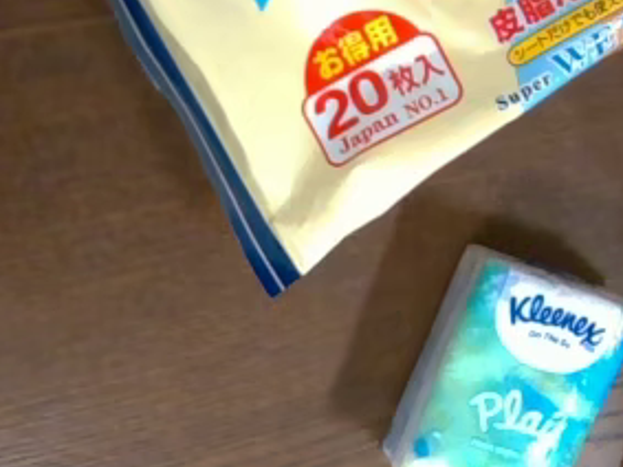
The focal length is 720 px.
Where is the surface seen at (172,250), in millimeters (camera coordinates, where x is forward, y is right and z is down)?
(215, -41, 5)

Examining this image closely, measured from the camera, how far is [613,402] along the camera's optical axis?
0.24m

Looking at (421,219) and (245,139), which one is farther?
(421,219)

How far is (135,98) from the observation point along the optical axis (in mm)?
206

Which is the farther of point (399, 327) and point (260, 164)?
point (399, 327)

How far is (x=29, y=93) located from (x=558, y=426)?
0.18 m

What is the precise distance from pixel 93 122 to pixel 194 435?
0.10 m

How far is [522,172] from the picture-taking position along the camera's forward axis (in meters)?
0.22

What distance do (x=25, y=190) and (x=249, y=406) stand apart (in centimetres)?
9.4

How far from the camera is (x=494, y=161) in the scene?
0.715ft

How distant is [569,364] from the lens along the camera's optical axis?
0.20 meters

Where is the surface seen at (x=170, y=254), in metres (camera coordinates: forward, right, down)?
(0.215, -0.042, 0.007)

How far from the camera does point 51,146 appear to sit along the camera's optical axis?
206 mm

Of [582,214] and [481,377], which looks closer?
[481,377]

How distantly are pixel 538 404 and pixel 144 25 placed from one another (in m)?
0.15

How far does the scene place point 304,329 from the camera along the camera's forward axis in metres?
0.22

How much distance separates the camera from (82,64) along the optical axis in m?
0.20

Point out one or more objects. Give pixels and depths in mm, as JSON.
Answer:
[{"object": "Kleenex pack", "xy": [522, 384], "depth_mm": 202}]
